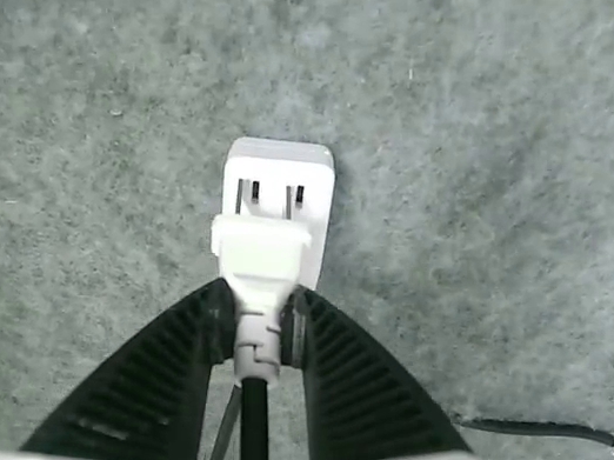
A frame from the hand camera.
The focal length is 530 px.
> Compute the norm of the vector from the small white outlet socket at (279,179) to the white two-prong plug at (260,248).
0.7 in
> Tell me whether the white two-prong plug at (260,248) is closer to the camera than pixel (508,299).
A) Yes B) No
A
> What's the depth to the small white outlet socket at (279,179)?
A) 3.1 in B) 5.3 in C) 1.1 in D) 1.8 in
B
